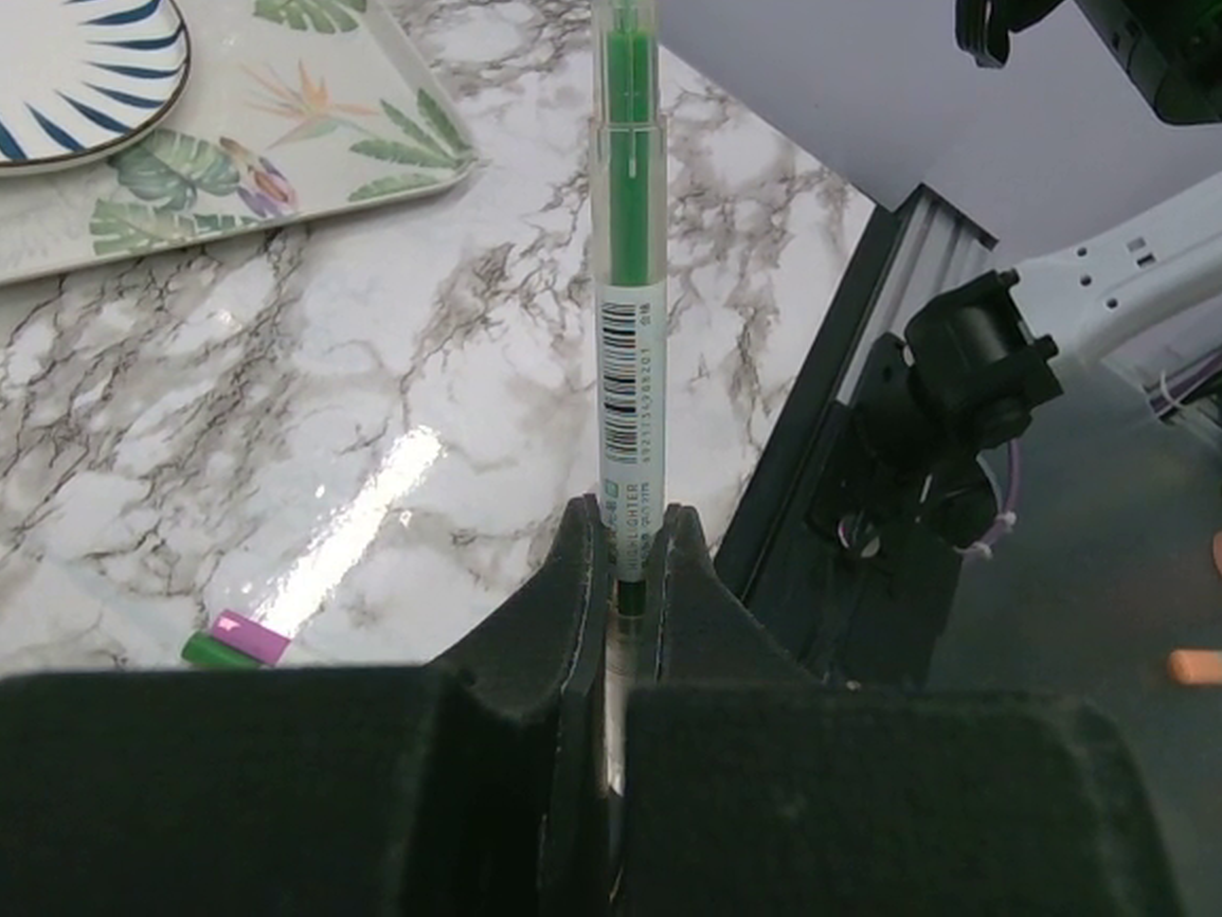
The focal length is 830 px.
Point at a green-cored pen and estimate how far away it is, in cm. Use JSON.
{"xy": [632, 132], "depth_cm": 10.1}
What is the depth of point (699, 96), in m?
0.699
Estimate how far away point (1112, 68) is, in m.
0.642
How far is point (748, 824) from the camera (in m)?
0.030
